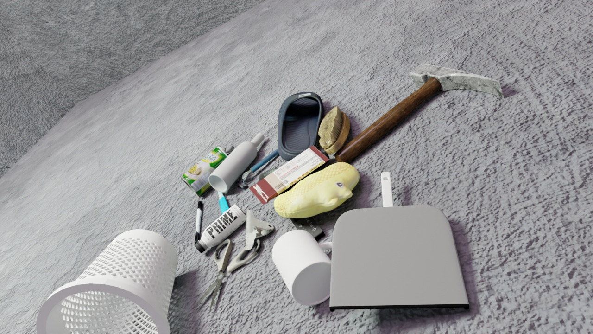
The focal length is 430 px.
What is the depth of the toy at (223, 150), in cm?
115.9
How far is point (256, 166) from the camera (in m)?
0.99
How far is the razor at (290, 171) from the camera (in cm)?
87.8
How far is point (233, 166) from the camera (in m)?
1.01
